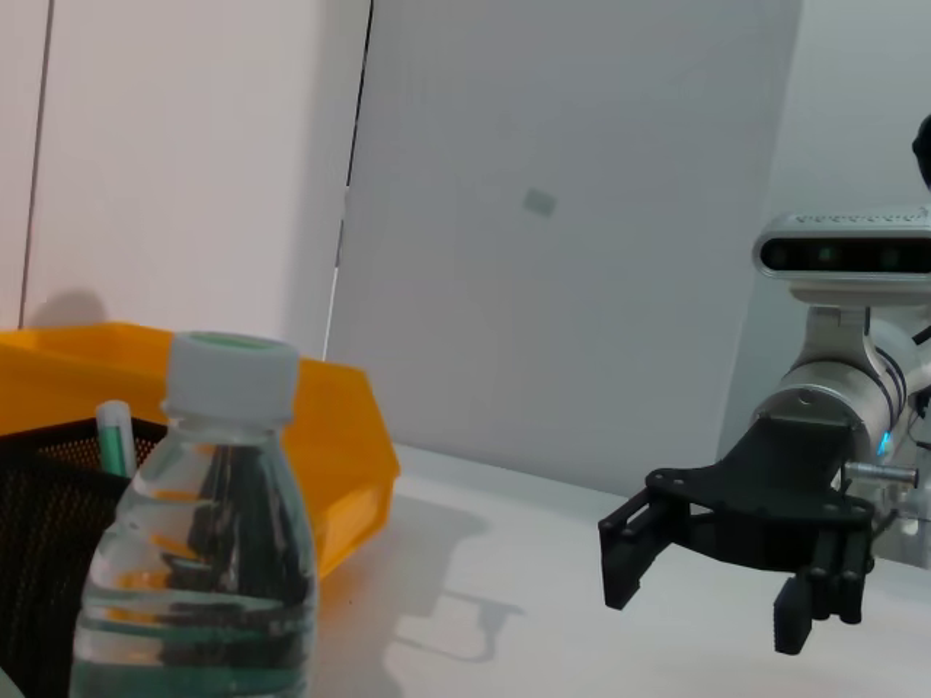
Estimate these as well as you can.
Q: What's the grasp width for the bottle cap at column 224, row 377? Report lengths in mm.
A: 29 mm or so.
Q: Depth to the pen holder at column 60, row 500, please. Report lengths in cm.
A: 33.6 cm or so.
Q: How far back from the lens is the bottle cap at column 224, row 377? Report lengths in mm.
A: Its depth is about 201 mm.
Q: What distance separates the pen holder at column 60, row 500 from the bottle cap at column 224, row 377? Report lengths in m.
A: Roughly 0.173 m.
